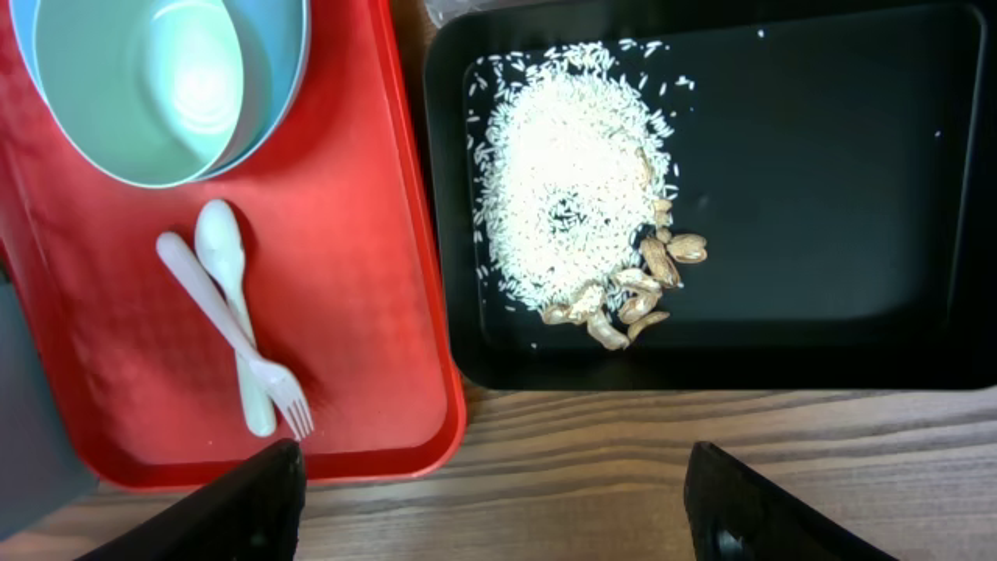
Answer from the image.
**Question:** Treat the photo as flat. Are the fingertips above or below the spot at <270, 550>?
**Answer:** above

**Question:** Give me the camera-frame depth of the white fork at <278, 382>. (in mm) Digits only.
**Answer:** 325

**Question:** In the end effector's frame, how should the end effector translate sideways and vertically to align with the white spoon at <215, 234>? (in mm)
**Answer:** left: 175, down: 33

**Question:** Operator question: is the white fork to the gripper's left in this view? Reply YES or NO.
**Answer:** YES

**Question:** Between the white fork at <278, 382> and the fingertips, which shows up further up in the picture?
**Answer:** the white fork at <278, 382>

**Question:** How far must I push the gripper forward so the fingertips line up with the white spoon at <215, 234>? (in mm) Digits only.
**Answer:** 223

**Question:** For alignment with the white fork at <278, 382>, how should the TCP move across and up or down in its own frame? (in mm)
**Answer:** left: 141, down: 124

